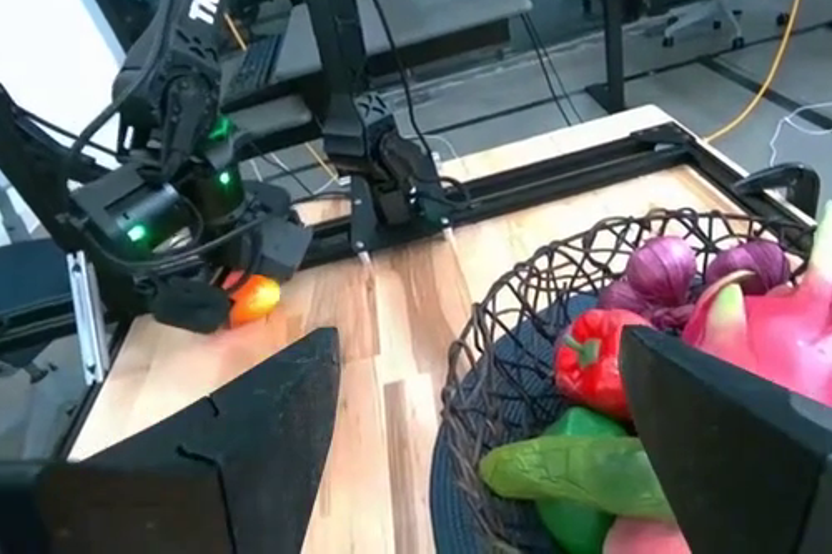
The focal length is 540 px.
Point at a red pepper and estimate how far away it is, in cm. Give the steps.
Position in the image: (586, 353)
Edge pixels: (588, 406), (608, 309)
Size in the image = √((608 − 588)² + (406 − 309)²) = 99 px
Physical size ≈ 6.4 cm
Depth = focal length × physical size / size in the image = 540 × 6.4 / 99 = 34.9 cm
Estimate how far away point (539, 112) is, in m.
2.88
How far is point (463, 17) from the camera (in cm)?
94.4
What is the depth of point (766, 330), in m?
0.27
